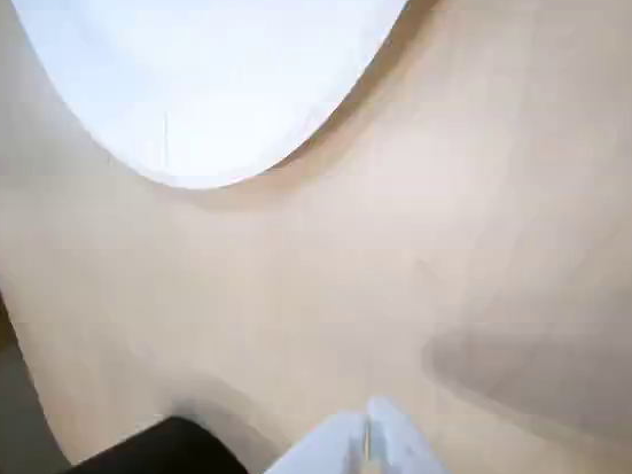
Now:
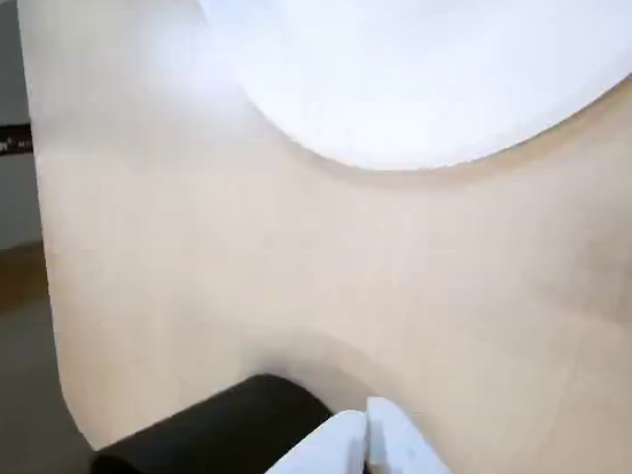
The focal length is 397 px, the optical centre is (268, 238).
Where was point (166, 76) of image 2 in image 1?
[34, 109]
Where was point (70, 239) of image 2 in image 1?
[12, 276]
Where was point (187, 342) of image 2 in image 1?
[116, 379]
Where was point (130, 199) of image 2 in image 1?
[41, 236]
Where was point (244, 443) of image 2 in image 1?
out of view
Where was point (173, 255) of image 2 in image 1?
[85, 292]
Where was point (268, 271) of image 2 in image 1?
[155, 309]
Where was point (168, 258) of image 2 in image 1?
[82, 295]
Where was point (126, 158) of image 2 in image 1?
[29, 195]
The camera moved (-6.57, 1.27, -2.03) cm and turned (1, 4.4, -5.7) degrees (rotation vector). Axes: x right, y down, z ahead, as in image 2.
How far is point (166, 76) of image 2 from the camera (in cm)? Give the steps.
In image 1: (34, 109)
Lens distortion: small
Corrected for the turn = (34, 109) rotated by (-1, -4.4, 5.7) degrees = (7, 85)
Parallax in x = 7 − 166 = -159 px
Pixels from centre = 7 − 268 = -261 px
Depth = (focal length × move right − pixels from centre × move ahead) ÷ parallax = (397 × (-6.57) − (-261) × (-2.03)) ÷ (-159) = (-2608.29 − 529.83) ÷ (-159) = -3138.12 ÷ (-159) = 19.7 cm
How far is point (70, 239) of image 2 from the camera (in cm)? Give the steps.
In image 1: (12, 276)
Lens distortion: small
Corrected for the turn = (12, 276) rotated by (-1, -4.4, 5.7) degrees = (-37, 257)
Parallax in x = -37 − 70 = -107 px
Pixels from centre = -37 − 268 = -305 px
Depth = (focal length × move right − pixels from centre × move ahead) ÷ parallax = (397 × (-6.57) − (-305) × (-2.03)) ÷ (-107) = (-2608.29 − 619.15) ÷ (-107) = -3227.44 ÷ (-107) = 30.2 cm
